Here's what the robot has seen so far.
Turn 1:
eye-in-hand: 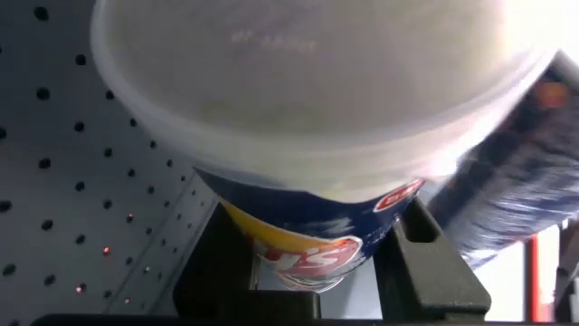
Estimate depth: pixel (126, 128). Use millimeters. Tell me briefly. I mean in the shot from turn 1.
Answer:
Measured from the camera, pixel (126, 128) is 184 millimetres away.
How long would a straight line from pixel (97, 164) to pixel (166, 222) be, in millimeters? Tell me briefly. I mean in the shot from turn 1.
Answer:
Straight-line distance, pixel (97, 164) to pixel (166, 222): 85 millimetres.
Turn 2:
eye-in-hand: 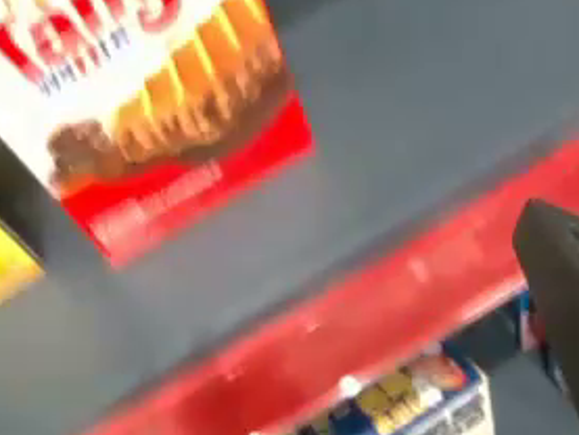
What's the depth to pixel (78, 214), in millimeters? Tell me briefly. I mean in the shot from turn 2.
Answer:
The camera is separated from pixel (78, 214) by 244 millimetres.
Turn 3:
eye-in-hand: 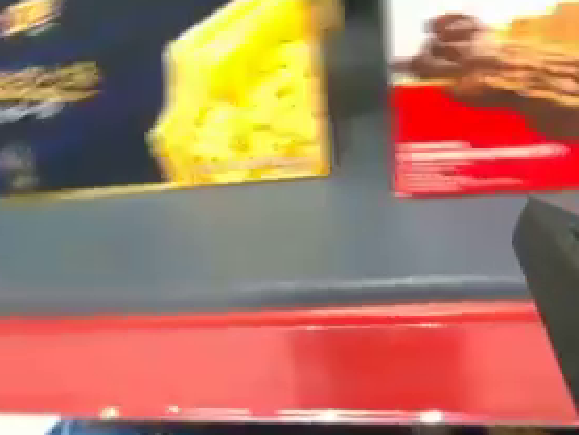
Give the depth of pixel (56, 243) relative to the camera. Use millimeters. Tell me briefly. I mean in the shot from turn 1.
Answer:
Pixel (56, 243) lies at roughly 162 millimetres from the camera.
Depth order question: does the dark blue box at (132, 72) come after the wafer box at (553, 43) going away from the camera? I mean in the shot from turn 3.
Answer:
yes
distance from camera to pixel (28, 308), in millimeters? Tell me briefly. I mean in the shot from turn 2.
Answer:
In camera coordinates, pixel (28, 308) has a depth of 274 millimetres.
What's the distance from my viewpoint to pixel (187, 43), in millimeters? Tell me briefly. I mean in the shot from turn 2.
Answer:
Relative to the camera, pixel (187, 43) sits at a depth of 219 millimetres.
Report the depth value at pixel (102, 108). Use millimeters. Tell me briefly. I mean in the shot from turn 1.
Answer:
From the lens, pixel (102, 108) is about 166 millimetres away.
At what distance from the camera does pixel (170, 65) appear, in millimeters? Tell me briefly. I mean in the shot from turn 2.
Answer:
Pixel (170, 65) appears at a camera distance of 221 millimetres.
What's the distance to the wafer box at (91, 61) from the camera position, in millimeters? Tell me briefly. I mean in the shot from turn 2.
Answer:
The estimated depth of the wafer box at (91, 61) from the camera is 205 millimetres.
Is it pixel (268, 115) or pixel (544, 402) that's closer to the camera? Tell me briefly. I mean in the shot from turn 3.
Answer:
Between pixel (268, 115) and pixel (544, 402), the one closer to the camera is pixel (544, 402).
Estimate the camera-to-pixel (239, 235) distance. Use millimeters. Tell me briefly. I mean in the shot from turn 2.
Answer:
Relative to the camera, pixel (239, 235) sits at a depth of 269 millimetres.
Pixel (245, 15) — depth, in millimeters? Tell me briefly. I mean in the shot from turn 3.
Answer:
Pixel (245, 15) has a depth from the camera of 264 millimetres.
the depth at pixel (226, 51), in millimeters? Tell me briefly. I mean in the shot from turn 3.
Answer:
Pixel (226, 51) is at a depth of 272 millimetres.
